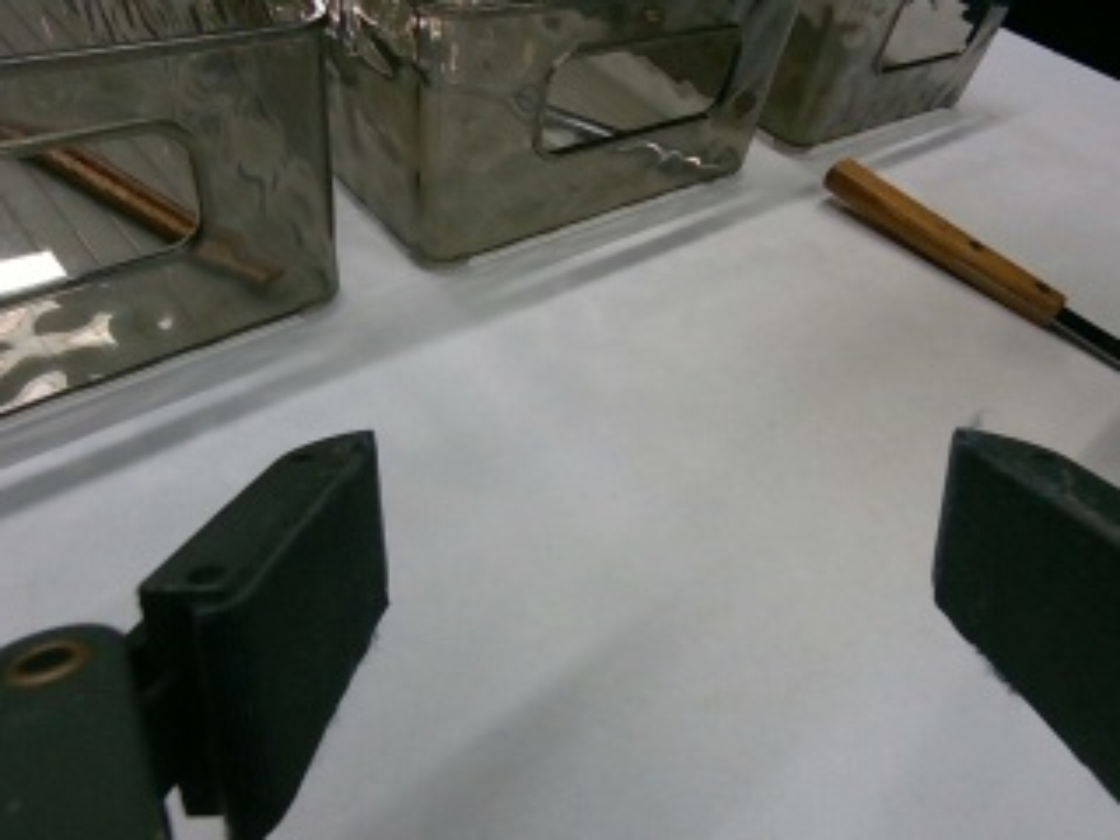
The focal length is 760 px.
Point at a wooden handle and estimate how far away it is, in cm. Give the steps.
Pixel: (876, 201)
Endpoints: (831, 173), (1056, 316)
Size in pixels = √((1056 - 831)² + (316 - 173)²) = 267 px
True size ≈ 9.6 cm
Depth = focal length × true size / size in pixels = 760 × 9.6 / 267 = 27.3 cm
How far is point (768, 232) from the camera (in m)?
0.280
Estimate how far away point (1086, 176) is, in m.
0.372
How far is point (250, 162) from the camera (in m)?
0.166
